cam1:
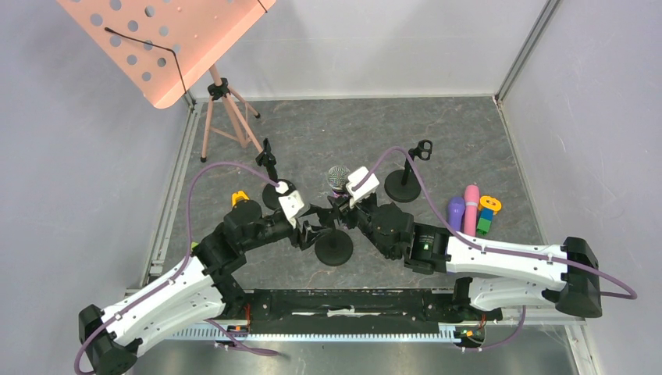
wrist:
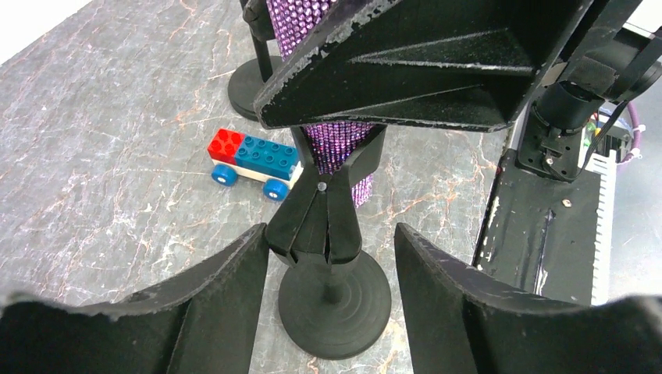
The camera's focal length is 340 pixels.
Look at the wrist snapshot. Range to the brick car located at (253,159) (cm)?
Depth: 36 cm.
